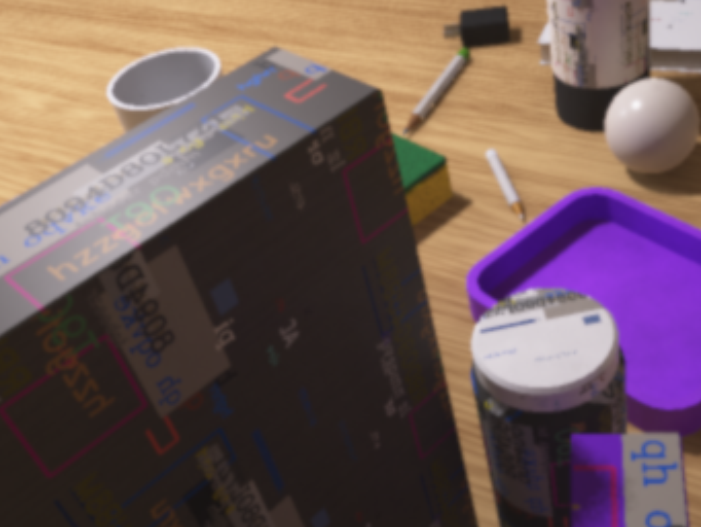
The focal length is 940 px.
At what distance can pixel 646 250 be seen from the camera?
615 millimetres

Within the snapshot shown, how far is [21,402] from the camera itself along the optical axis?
260 mm

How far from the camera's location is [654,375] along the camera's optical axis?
0.534m

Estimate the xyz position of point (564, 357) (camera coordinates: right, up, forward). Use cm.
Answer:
(8.9, -3.9, 38.0)

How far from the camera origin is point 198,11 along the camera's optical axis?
3.421 feet

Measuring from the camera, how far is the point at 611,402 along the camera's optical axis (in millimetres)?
383

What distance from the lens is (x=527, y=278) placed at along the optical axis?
620 millimetres

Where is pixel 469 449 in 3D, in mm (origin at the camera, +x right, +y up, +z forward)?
(69, -106, 529)

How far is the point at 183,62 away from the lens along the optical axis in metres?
0.811

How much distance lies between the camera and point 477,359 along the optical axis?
0.391 meters

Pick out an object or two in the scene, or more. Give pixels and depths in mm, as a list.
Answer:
- plug (482, 27): 851 mm
- tray (654, 299): 580 mm
- pencil (436, 89): 809 mm
